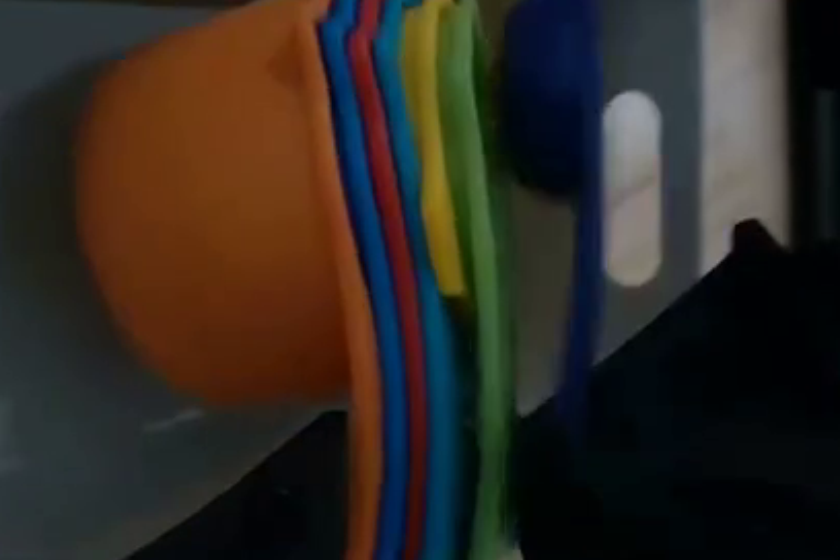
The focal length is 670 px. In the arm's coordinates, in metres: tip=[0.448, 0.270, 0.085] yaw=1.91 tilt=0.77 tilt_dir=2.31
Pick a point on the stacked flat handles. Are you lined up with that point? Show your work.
Stacked flat handles: pixel (425, 501)
Where the gripper would land if lowered vertically: (438, 449)
Error right in the picture ≈ -0.011 m
Error up in the picture ≈ -0.005 m
Picture right, in the arm's axes = (cos(yaw), sin(yaw)) = (cos(1.91), sin(1.91)) = (-0.333, 0.943)
Picture up, in the arm's axes = (-sin(yaw), cos(yaw)) = (-0.943, -0.333)
Move = error right × picture right + error up × picture up = -0.011 × (-0.333, 0.943) + (-0.005) × (-0.943, -0.333) = (0.008, -0.009) m
Target = tip + move = (0.448, 0.270) + (0.008, -0.009) = (0.456, 0.261) m
Distance to move = √(0.008² + (-0.009)²) = 0.012 m
Lined up (within 0.02 m)? 0.012 < 0.02, so yes
